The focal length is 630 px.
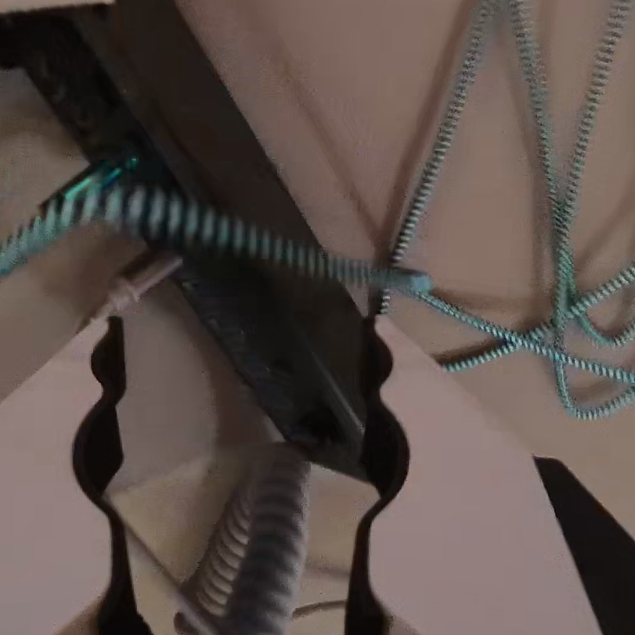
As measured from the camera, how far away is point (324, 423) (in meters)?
0.18

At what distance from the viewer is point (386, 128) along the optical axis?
0.22 metres

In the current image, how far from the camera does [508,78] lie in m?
0.22

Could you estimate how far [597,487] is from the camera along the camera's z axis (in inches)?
9.95

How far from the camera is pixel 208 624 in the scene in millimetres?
198

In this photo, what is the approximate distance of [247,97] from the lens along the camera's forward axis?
0.20 meters

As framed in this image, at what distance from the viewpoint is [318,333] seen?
0.17 metres
